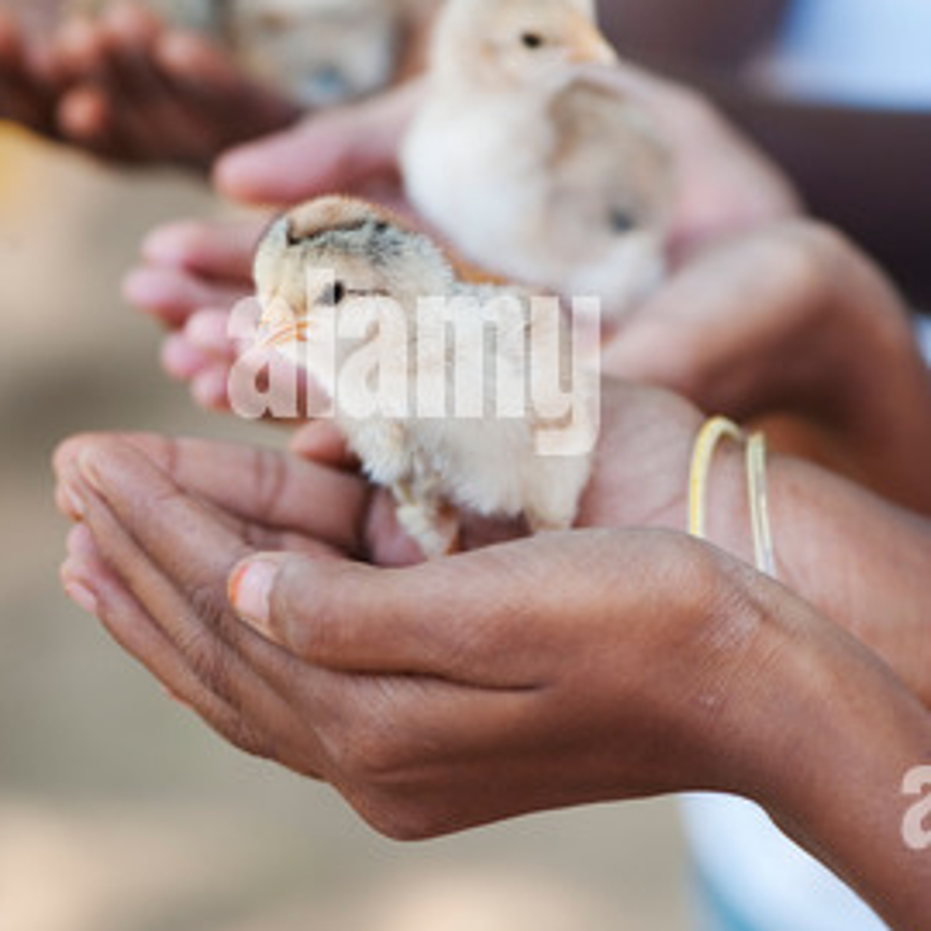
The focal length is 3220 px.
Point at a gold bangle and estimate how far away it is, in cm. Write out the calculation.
Pixel: (753, 487)
Edges: (712, 418), (767, 574)
Size in pixels = sqrt((767 - 712)^2 + (574 - 418)^2) = 165 px
True size: about 3.9 cm
Depth = focal length * true size / size in pixels = 3220 * 3.9 / 165 = 76.1 cm
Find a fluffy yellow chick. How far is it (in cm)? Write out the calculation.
Pixel: (429, 370)
Edges: (274, 222), (577, 505)
Size in pixels = sqrt((577 - 274)^2 + (505 - 222)^2) = 415 px
True size: about 9.1 cm
Depth = focal length * true size / size in pixels = 3220 * 9.1 / 415 = 70.6 cm
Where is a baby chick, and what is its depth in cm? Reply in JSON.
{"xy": [539, 139], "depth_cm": 88.1}
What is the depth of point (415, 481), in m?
0.732
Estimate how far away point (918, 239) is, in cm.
107.9
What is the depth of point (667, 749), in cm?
70.1
